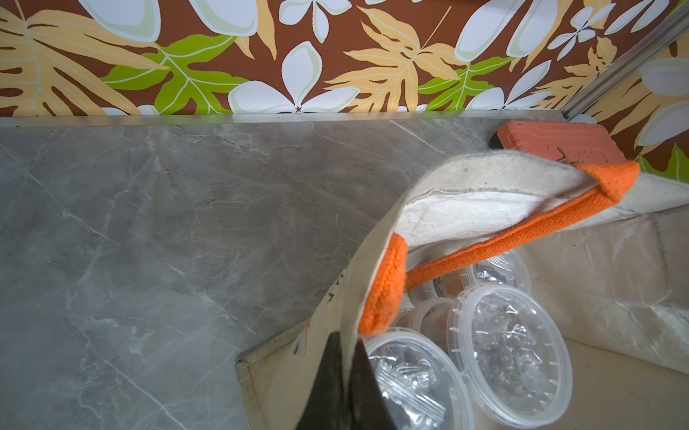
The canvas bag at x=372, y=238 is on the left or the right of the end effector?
right
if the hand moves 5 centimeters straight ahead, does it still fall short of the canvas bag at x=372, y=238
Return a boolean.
false
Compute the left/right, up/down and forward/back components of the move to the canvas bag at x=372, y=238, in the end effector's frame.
right 1.2 centimeters; up 3.4 centimeters; forward 2.2 centimeters
